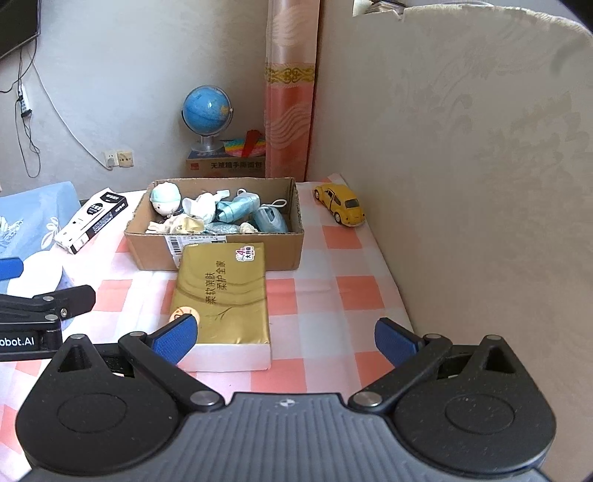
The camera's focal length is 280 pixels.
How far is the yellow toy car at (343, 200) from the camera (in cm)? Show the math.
True size ≈ 5.1 cm
Edges: (330, 212), (353, 192)
Size in pixels = √((353 − 330)² + (212 − 192)²) = 30 px
Distance = focal length × true size / size in pixels = 280 × 5.1 / 30 = 47.6 cm
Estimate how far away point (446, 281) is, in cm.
25.9
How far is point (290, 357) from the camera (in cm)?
27.8
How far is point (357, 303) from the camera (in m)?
0.33
